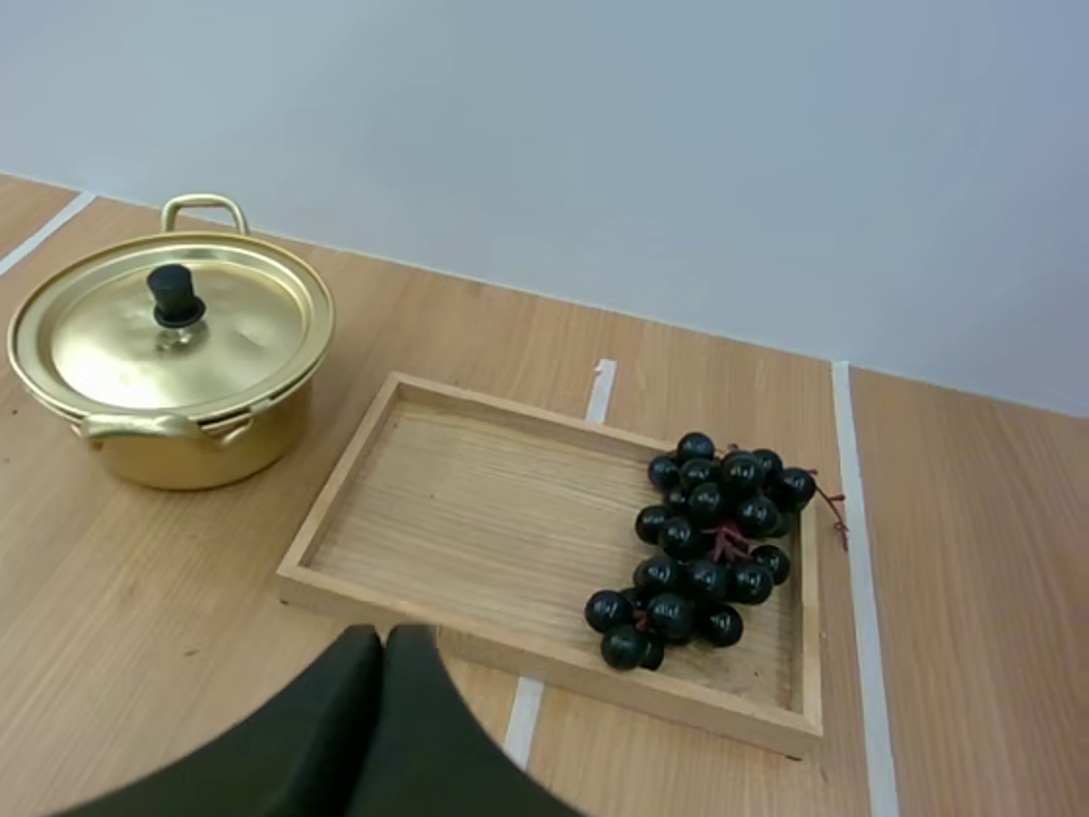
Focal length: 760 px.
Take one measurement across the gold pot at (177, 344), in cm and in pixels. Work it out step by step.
Real size ~ 16.4 cm
Edges: (92, 256), (291, 445)
Size in the image = sqrt((291 - 92)**2 + (445 - 256)**2) = 274 px
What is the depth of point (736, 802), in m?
0.330
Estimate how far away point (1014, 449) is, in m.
0.498
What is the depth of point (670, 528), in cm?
37.5
